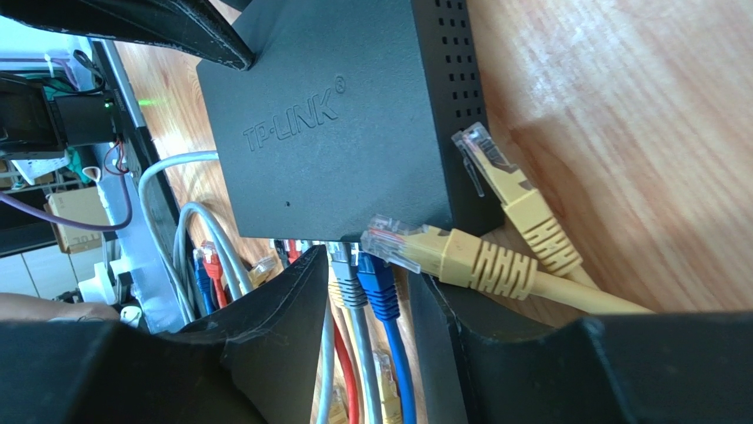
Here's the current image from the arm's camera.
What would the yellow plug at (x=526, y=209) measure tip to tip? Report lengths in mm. The real-world length of the yellow plug at (x=526, y=209) comes to approximately 48 mm.
